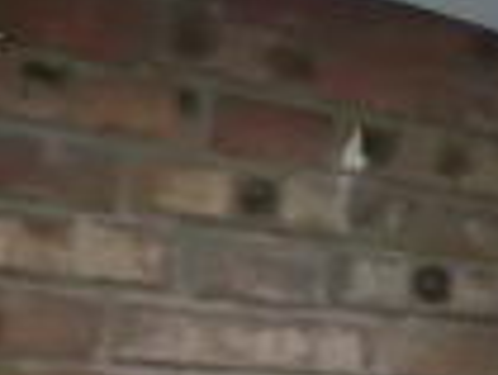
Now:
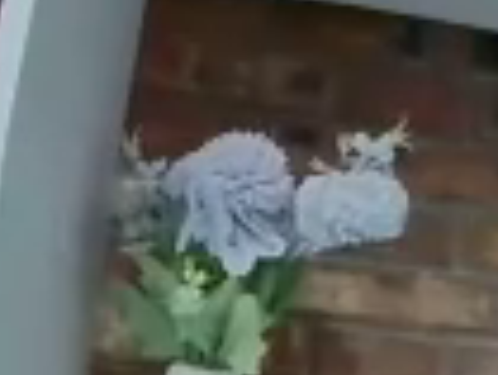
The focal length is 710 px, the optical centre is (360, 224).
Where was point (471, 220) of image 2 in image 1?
[142, 159]
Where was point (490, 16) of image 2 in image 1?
out of view
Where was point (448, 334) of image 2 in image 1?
[111, 289]
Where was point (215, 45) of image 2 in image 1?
out of view
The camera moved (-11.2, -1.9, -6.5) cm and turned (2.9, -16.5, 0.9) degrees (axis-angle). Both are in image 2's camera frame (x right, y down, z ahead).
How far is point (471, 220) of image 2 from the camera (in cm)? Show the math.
Match in image 1: (142, 159)
Lens distortion: too large to triangulate
Estimated depth ≈ 63.9 cm
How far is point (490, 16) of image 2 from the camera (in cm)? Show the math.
Match in image 1: out of view, so can't triangulate
Estimated depth ≈ 55.9 cm
